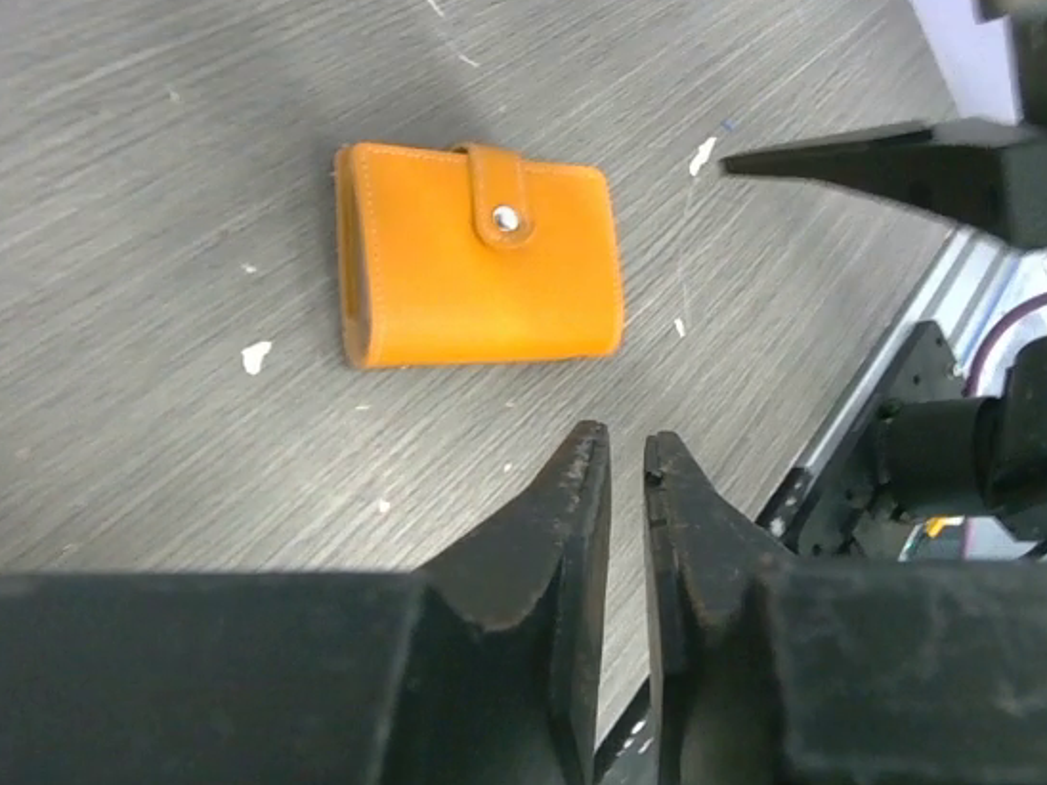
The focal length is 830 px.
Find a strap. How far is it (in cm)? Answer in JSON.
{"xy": [503, 224], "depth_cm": 28.4}
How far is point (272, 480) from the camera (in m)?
0.25
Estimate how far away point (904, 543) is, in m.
0.45
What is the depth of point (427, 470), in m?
0.28
